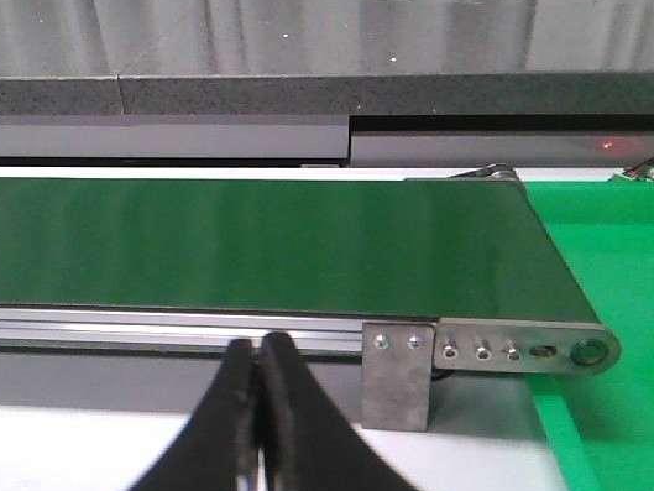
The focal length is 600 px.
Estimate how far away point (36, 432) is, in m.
0.332
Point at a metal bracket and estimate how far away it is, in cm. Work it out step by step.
Location: (397, 348)
Edges: (362, 377), (430, 377)
Apparent span = 430 − 362 = 68 px
Real span ≈ 3.2 cm
Distance from the camera = focal length × real span ÷ apparent span = 600 × 3.2 ÷ 68 = 28.2 cm
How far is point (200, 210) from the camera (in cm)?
39.0
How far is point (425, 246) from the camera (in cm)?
34.0
